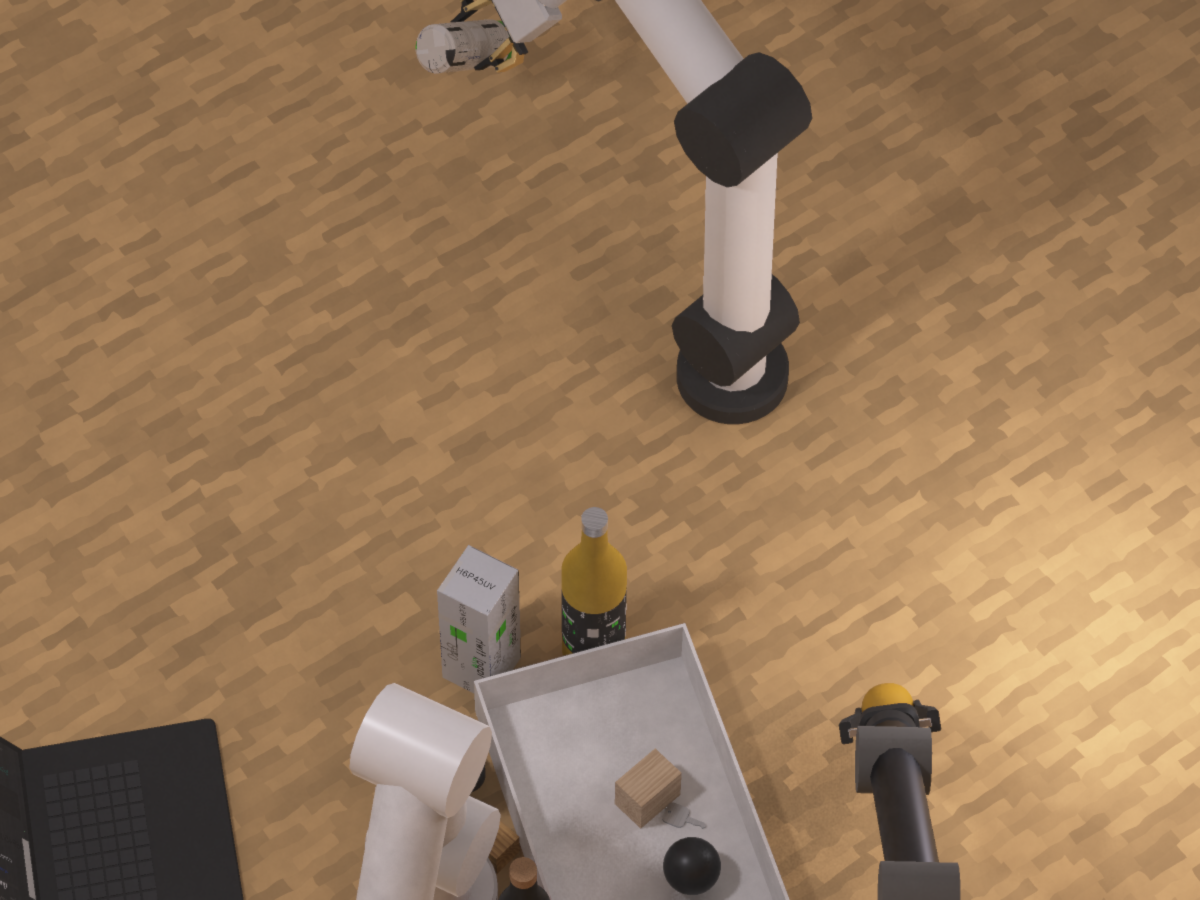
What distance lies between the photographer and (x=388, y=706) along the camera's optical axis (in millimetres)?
3886

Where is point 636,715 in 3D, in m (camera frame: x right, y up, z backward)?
(0.043, -0.314, -4.377)

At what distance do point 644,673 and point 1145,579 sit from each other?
24.53 inches

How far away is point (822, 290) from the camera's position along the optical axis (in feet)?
15.447

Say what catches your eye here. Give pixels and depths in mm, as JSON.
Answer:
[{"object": "bottle", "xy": [593, 588], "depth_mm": 4242}, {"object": "key", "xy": [679, 816], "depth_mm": 4302}]

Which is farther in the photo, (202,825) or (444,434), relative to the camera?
(444,434)

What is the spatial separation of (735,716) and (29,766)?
83.2 cm

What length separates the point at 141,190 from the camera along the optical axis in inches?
188.43

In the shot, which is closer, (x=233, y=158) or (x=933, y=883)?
(x=933, y=883)

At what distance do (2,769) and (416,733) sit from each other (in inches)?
25.48

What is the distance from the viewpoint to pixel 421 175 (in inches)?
189.03

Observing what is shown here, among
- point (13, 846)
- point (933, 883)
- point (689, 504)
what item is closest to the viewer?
point (933, 883)

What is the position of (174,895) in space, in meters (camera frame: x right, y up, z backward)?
(-0.488, -0.511, -4.239)

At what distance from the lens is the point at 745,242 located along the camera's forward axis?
14.183 ft

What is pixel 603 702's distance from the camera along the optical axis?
438.6 cm

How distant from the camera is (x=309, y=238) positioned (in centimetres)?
474.7

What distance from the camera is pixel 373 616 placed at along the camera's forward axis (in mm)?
4450

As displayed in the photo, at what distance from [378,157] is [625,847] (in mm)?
1046
